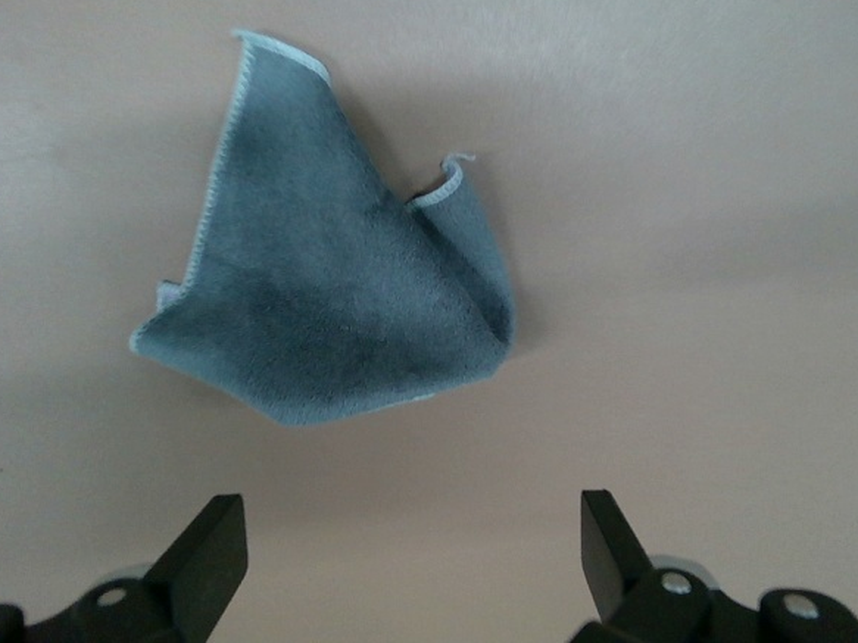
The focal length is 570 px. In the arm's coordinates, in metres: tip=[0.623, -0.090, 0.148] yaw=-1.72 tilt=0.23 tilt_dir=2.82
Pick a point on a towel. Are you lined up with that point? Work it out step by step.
Towel: pixel (334, 303)
Where the gripper would land: (440, 313)
Error right in the image: about -0.058 m
Error up in the image: about 0.002 m
Image right, in the arm's axes = (cos(yaw), sin(yaw)) = (cos(-1.72), sin(-1.72)) = (-0.149, -0.989)
Image up, in the arm's axes = (-sin(yaw), cos(yaw)) = (0.989, -0.149)
Move = error right * image right + error up * image up = -0.058 * (-0.149, -0.989) + 0.002 * (0.989, -0.149) = (0.011, 0.057) m
Target = tip + move = (0.623, -0.090) + (0.011, 0.057) = (0.634, -0.033) m
Length of the move = sqrt(0.011^2 + 0.057^2) = 0.058 m
Lined up (within 0.02 m)? 0.058 >= 0.02, so no
